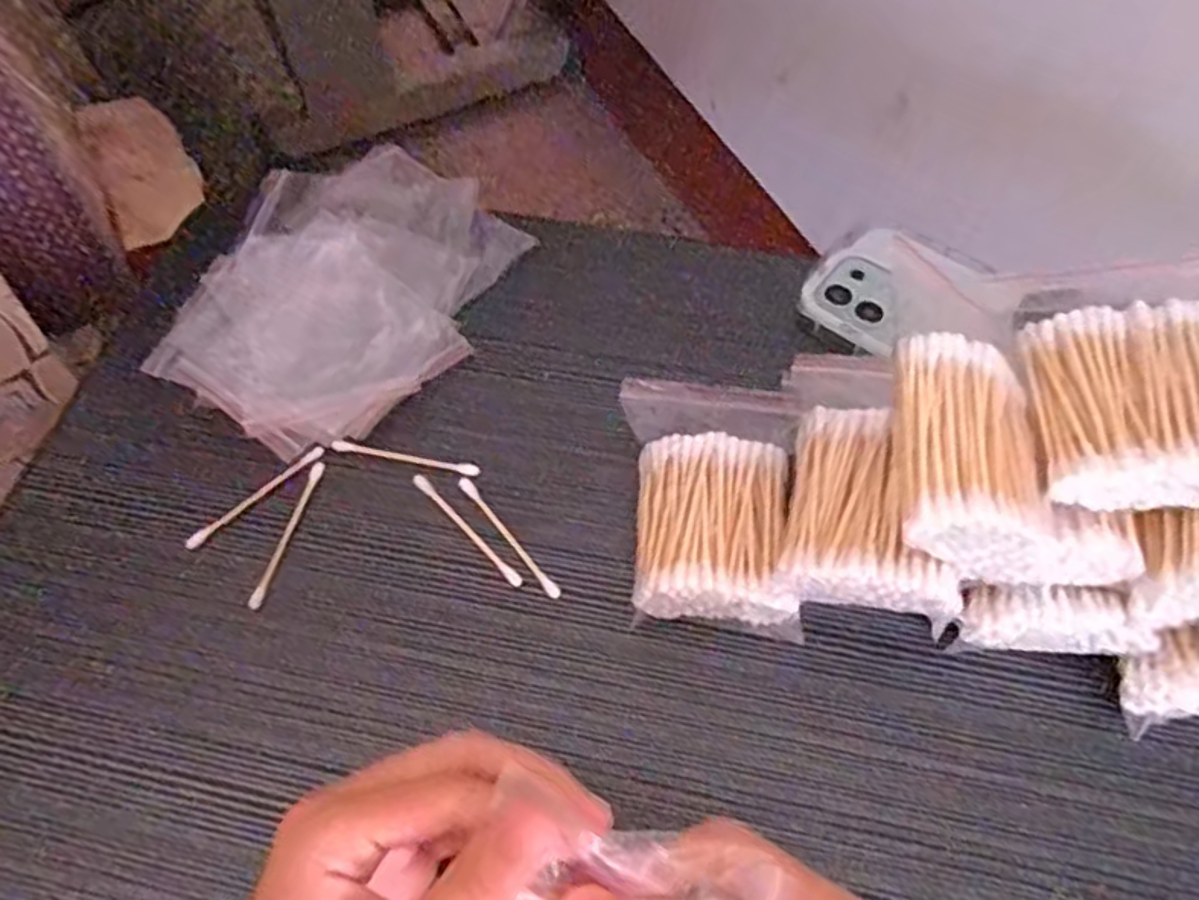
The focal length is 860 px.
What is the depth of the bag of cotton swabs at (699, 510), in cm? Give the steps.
Opposite edges: (708, 385), (713, 624)
Real size ≈ 10.0 cm
Apparent size = √((713 - 708)² + (624 - 385)²) = 239 px
Distance from the camera = focal length × real size / apparent size = 860 × 10.0 / 239 = 36.0 cm
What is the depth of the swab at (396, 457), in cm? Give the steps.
Opposite edges: (329, 445), (480, 472)
Real size ≈ 7.0 cm
Apparent size = √((480 - 329)² + (472 - 445)²) = 153 px
Distance from the camera = focal length × real size / apparent size = 860 × 7.0 / 153 = 39.3 cm
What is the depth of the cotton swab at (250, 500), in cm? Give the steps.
Opposite edges: (185, 548), (322, 448)
Real size ≈ 7.5 cm
Apparent size = √((322 - 185)² + (548 - 448)²) = 170 px
Distance from the camera = focal length × real size / apparent size = 860 × 7.5 / 170 = 37.9 cm
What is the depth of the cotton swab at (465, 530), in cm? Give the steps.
Opposite edges: (414, 475), (520, 586)
Real size ≈ 6.7 cm
Apparent size = √((520 - 414)² + (586 - 475)²) = 153 px
Distance from the camera = focal length × real size / apparent size = 860 × 6.7 / 153 = 37.7 cm
